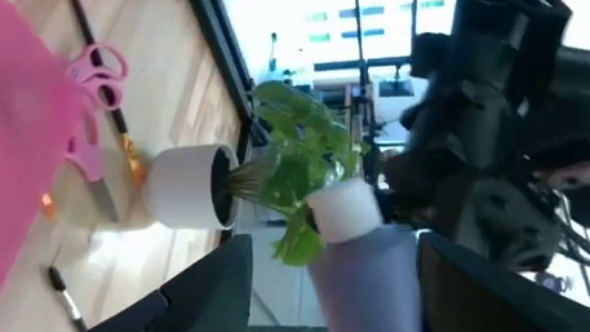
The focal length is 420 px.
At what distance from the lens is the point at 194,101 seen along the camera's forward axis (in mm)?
593

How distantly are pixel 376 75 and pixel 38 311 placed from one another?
4.43 meters

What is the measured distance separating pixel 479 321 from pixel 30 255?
1.057 feet

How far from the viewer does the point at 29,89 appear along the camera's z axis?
0.864 feet

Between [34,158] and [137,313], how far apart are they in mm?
223

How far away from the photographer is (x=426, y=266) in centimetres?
10.2

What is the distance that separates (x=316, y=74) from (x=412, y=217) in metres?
4.44

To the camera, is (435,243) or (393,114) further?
(393,114)

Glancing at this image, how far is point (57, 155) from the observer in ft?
0.81

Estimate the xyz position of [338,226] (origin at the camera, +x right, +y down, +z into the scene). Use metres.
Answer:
(0.018, 0.025, 0.173)

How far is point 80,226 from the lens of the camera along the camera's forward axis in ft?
1.18

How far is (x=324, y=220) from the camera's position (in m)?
0.18

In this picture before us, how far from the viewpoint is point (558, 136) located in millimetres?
153

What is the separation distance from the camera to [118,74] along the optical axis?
15.80 inches

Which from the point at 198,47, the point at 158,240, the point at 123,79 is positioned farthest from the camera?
the point at 198,47

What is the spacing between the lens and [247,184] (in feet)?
1.47

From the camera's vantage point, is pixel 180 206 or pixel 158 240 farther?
pixel 158 240

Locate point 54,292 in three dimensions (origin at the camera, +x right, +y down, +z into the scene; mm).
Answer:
(-186, 98, 325)

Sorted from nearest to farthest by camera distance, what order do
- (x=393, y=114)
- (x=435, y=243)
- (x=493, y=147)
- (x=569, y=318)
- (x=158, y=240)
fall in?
(x=569, y=318), (x=435, y=243), (x=493, y=147), (x=158, y=240), (x=393, y=114)

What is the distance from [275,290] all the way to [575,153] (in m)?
3.65

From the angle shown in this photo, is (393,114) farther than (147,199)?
Yes

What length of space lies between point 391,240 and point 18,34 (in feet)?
0.74

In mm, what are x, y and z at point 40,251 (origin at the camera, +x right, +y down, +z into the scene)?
(-189, 64, 313)
